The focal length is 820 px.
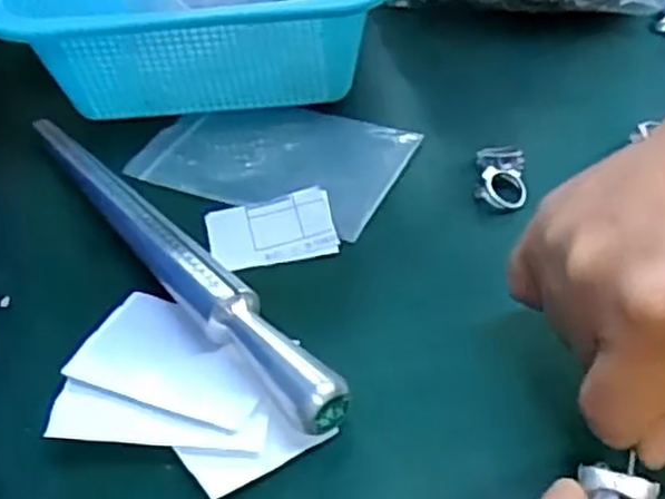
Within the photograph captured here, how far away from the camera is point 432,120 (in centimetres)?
41.1

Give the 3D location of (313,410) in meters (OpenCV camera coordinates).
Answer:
(-0.006, 0.054, 0.275)

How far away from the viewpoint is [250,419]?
11.31 inches

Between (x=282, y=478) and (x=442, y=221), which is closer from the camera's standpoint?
(x=282, y=478)

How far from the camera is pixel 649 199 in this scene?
234 millimetres

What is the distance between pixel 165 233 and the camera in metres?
0.34

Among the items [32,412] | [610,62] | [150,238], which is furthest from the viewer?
[610,62]

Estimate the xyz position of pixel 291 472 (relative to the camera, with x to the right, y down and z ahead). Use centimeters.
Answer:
(-1.4, 7.5, 27.6)

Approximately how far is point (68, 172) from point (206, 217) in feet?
0.24

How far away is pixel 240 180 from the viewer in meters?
0.39

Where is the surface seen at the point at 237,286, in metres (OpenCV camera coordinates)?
(-0.036, 0.014, 0.314)

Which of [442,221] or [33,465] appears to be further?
[442,221]

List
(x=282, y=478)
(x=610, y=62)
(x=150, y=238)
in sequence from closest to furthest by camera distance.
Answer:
(x=282, y=478) → (x=150, y=238) → (x=610, y=62)

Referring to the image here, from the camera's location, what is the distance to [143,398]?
0.978ft

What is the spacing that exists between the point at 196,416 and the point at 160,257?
0.250ft

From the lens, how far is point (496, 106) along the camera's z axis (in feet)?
1.39

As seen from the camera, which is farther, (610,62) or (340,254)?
(610,62)

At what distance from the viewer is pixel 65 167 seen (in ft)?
1.29

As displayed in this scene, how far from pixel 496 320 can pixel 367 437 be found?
0.240ft

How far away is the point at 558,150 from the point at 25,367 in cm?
25.0

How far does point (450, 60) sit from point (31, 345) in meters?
0.27

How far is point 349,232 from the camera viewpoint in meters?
0.36

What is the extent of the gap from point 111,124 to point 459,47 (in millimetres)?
196
